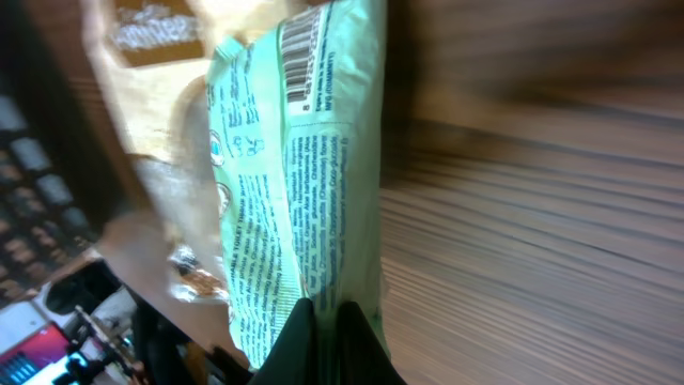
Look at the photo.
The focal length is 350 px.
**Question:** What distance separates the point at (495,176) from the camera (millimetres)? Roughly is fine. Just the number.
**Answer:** 110

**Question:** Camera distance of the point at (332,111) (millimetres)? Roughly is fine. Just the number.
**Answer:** 89

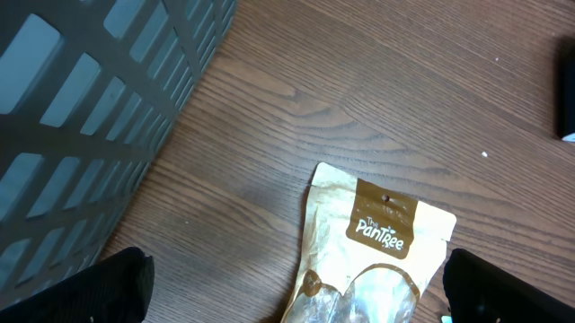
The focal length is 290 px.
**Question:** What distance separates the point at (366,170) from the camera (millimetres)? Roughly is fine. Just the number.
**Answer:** 302

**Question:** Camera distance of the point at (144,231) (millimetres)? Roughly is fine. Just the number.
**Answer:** 272

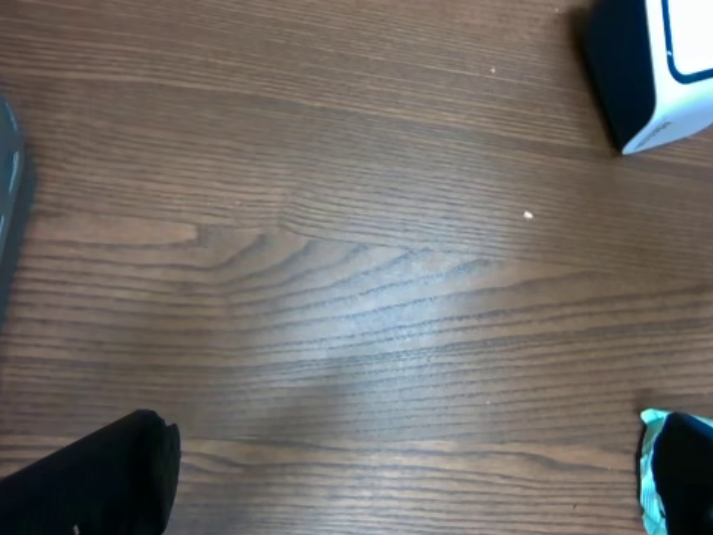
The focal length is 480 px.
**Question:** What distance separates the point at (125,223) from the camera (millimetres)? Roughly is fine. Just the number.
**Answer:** 295

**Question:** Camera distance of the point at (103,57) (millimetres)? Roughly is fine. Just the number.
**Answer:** 311

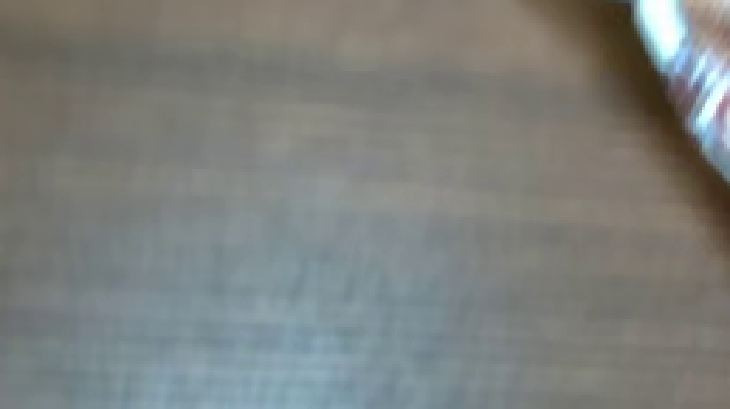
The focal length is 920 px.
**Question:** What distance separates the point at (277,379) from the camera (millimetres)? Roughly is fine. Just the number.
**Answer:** 149

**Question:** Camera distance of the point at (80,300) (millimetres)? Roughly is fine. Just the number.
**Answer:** 144

